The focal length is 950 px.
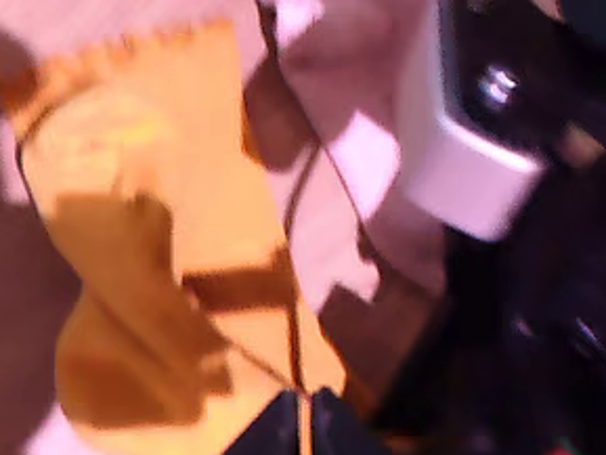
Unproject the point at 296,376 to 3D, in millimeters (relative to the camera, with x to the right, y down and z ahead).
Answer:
(-2, 53, 337)

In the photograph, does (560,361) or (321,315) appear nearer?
(560,361)

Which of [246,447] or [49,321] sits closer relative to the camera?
[246,447]

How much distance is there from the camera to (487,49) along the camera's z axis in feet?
0.67

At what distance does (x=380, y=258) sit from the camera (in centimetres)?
35.5

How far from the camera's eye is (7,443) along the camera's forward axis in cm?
30.7

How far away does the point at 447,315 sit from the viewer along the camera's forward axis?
296mm

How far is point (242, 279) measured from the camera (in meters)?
0.34

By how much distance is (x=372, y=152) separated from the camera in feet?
1.15

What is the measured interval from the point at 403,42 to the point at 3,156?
0.496 ft

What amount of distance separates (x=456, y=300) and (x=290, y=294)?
7.2 centimetres

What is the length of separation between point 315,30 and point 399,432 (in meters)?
0.14

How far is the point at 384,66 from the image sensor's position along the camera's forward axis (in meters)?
0.35

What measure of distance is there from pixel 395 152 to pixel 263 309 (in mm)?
76

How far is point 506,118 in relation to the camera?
0.21 metres

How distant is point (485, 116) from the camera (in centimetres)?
20.7

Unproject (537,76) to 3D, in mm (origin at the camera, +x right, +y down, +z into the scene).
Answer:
(49, -32, 201)

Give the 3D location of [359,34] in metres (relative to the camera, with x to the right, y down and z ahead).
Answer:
(0.021, -0.071, 0.347)

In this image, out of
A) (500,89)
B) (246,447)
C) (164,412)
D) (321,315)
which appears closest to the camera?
(246,447)

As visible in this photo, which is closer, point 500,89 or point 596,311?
point 500,89

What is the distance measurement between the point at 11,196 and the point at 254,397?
108 mm

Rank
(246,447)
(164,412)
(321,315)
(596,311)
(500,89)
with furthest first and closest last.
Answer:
(321,315)
(164,412)
(596,311)
(500,89)
(246,447)

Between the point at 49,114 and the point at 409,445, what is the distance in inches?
6.54
